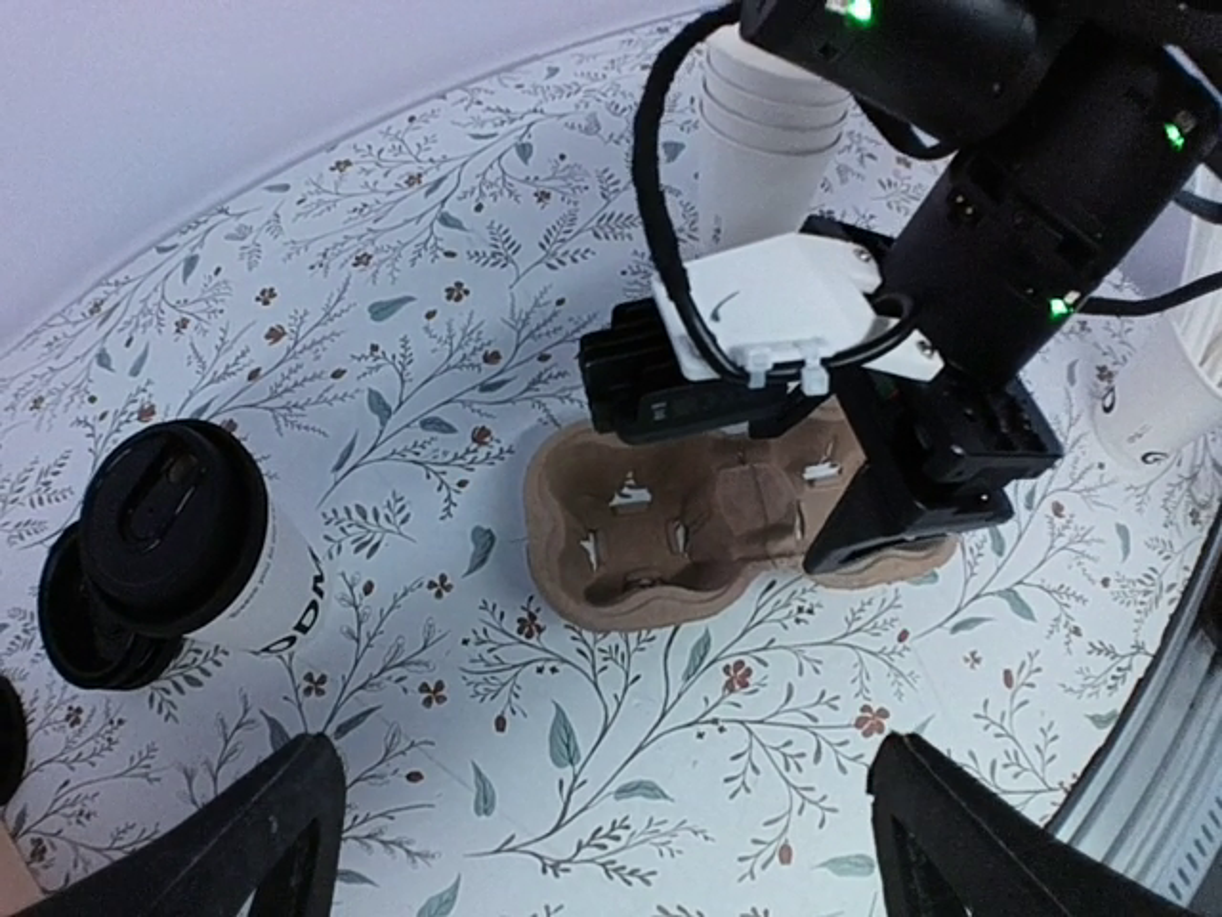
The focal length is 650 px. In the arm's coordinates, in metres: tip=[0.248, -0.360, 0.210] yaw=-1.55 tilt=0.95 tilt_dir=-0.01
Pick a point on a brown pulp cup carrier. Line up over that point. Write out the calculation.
Brown pulp cup carrier: pixel (646, 535)
Where the gripper would land: (591, 777)
Gap right in the image ≈ 0.027 m
Gap up in the image ≈ 0.120 m
Image right, in the arm's axes = (cos(yaw), sin(yaw)) = (cos(-1.55), sin(-1.55)) = (0.021, -1.000)
Image up, in the arm's axes = (-sin(yaw), cos(yaw)) = (1.000, 0.021)
Move = gap right × image right + gap up × image up = 0.027 × (0.021, -1.000) + 0.120 × (1.000, 0.021) = (0.121, -0.024) m
Target = tip + move = (0.248, -0.360) + (0.121, -0.024) = (0.369, -0.384) m
Length of the move = √(0.121² + (-0.024)²) = 0.123 m
Lined up to begin with (within 0.02 m)? 0.123 ≥ 0.02, so no
